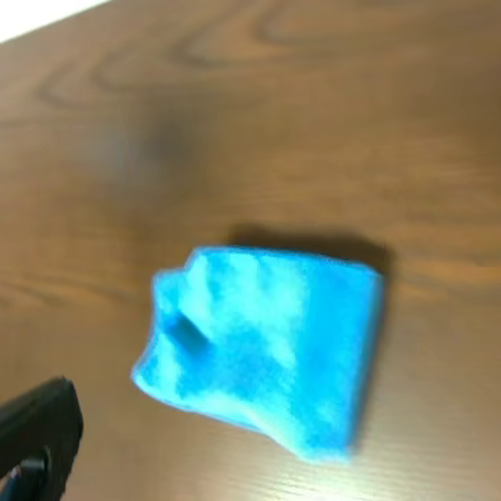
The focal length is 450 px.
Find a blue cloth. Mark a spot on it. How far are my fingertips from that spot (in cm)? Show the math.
Where the fingertips would meet: pixel (290, 414), depth ≈ 9.5 cm
Blue cloth: pixel (256, 355), depth ≈ 29.0 cm
Ahead = object depth - fingertip depth = 29.0 - 9.5 = 19.5 cm
Right of the fingertips ≈ -2.2 cm
Down from the fingertips ≈ 3.4 cm
Distance = √(ahead² + right² + down²) = √(19.5² + (-2.2)² + 3.4²) = 19.9 cm
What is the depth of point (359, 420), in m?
0.293
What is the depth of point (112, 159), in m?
0.450
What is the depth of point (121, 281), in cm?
40.7
